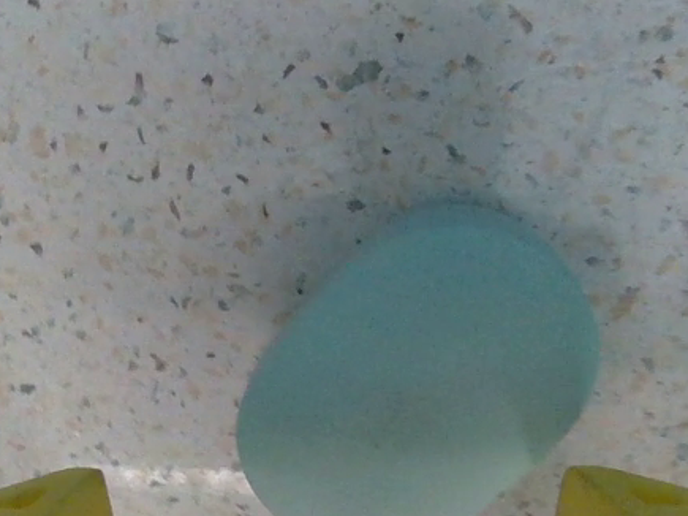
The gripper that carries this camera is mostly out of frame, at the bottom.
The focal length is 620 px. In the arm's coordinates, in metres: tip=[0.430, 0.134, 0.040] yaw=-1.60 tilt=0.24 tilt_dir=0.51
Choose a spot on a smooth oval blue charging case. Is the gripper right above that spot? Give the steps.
Smooth oval blue charging case: at (424, 375)
Going straight down, the gripper lands at: (336, 478)
Offset right in the image ≈ 0.012 m
Offset up in the image ≈ 0.018 m
Image right, in the arm's axes = (cos(yaw), sin(yaw)) = (cos(-1.60), sin(-1.60)) = (-0.029, -1.000)
Image up, in the arm's axes = (-sin(yaw), cos(yaw)) = (1.000, -0.029)
Move = offset right × image right + offset up × image up = 0.012 × (-0.029, -1.000) + 0.018 × (1.000, -0.029) = (0.018, -0.013) m
Goal = tip + move = (0.430, 0.134) + (0.018, -0.013) = (0.448, 0.121) m
Length of the move = √(0.018² + (-0.013)²) = 0.022 m
Lined up (within 0.02 m)? 0.022 ≥ 0.02, so no
